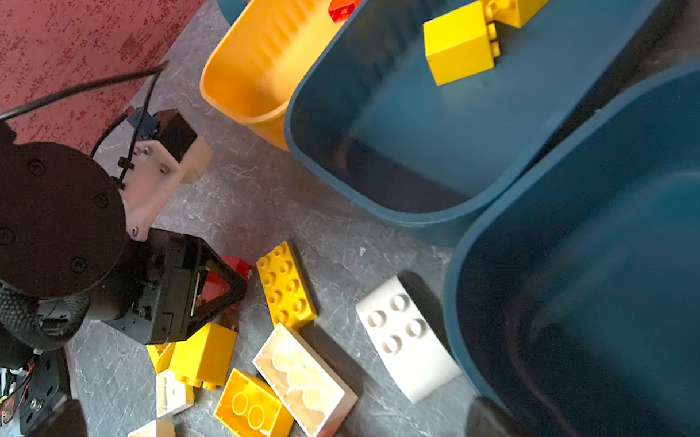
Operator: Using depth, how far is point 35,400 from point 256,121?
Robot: About 37.1 centimeters
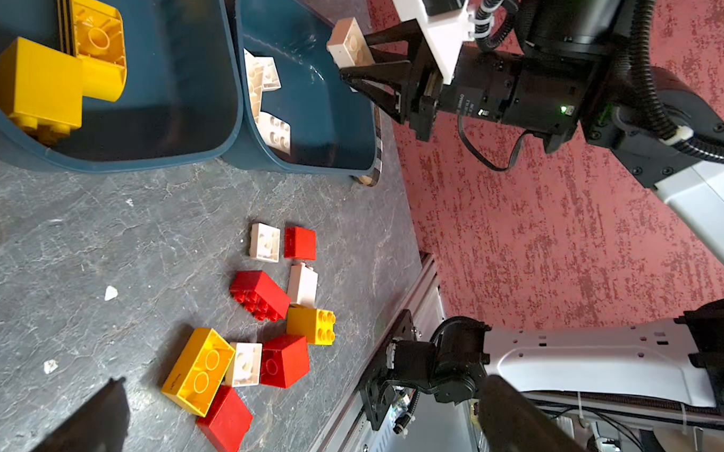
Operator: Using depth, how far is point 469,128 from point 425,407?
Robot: About 50.2 centimeters
